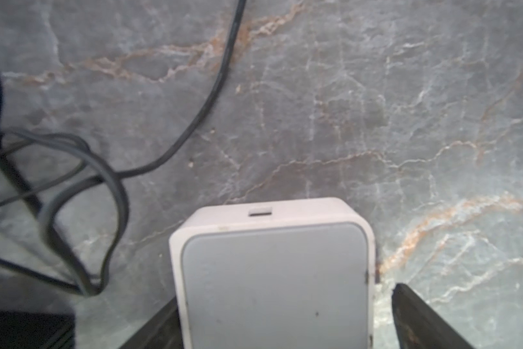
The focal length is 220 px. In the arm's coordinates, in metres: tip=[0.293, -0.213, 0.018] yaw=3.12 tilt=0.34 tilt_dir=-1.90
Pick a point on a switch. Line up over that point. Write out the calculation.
Switch: pixel (275, 287)
Spot straight below the gripper: (288, 301)
Offset right in the image ≈ -0.006 m
Offset up in the image ≈ 0.018 m
Image right, in the arm's axes = (cos(yaw), sin(yaw)) = (cos(3.12), sin(3.12)) = (-1.000, 0.022)
Image up, in the arm's axes = (-sin(yaw), cos(yaw)) = (-0.022, -1.000)
Move = offset right × image right + offset up × image up = -0.006 × (-1.000, 0.022) + 0.018 × (-0.022, -1.000) = (0.006, -0.018) m
New position = tip + move = (0.293, -0.213) + (0.006, -0.018) = (0.299, -0.231) m
Distance to move = √(0.006² + (-0.018)²) = 0.019 m
Lined up already (within 0.02 m)? 0.019 < 0.02, so yes
